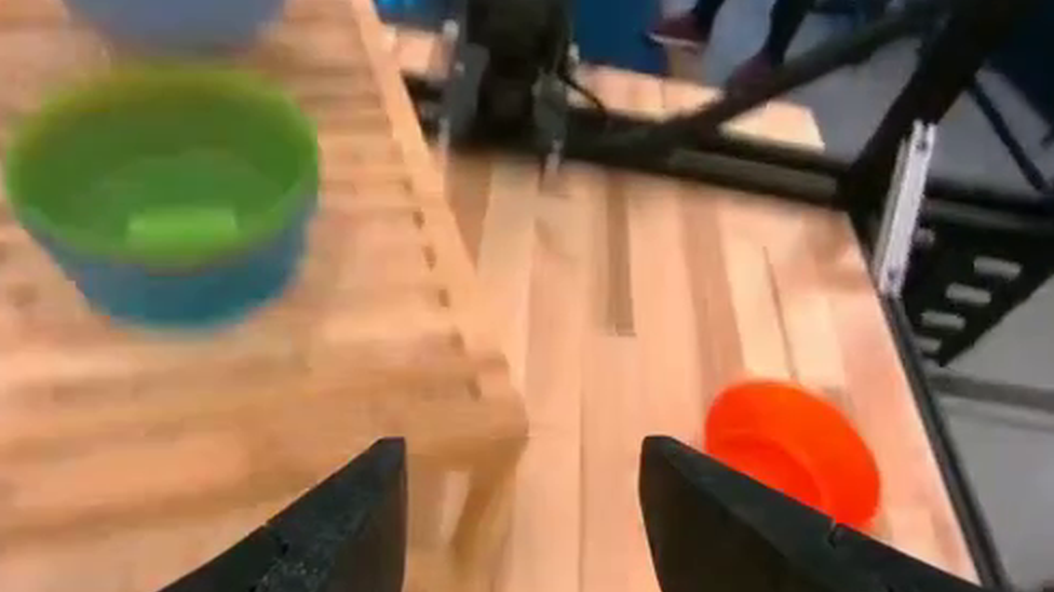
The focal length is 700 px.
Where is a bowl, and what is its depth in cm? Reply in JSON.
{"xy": [165, 160], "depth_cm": 31.8}
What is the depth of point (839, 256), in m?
0.708
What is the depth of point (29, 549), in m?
0.255
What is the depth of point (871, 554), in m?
0.067
